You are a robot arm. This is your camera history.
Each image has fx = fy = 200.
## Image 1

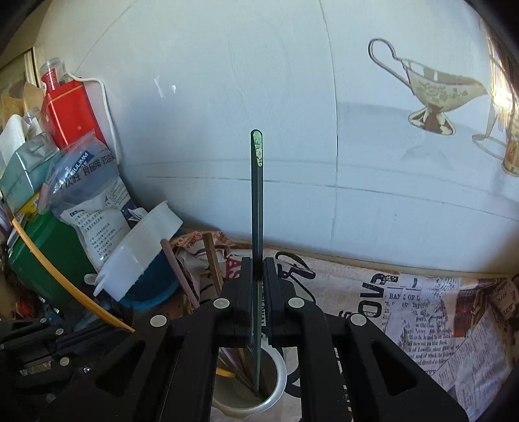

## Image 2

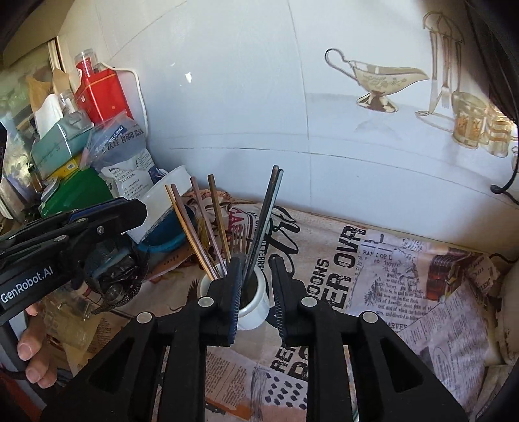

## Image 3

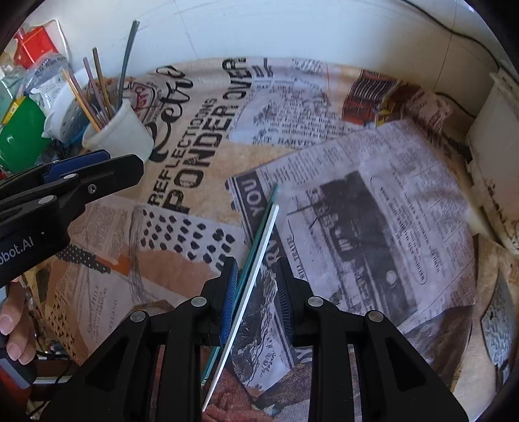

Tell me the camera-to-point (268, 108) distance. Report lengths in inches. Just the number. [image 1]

7.0

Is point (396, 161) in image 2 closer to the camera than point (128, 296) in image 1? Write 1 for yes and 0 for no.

1

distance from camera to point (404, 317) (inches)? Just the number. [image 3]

5.3

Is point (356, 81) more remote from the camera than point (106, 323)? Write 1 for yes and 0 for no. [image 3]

1

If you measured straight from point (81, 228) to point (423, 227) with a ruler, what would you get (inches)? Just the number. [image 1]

17.8

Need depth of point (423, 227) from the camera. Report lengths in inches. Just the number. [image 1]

7.3

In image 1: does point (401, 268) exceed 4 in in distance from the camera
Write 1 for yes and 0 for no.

1

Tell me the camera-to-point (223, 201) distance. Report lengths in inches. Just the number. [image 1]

11.9

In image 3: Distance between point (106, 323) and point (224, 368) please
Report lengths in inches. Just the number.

6.6

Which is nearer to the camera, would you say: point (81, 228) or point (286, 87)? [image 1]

point (286, 87)

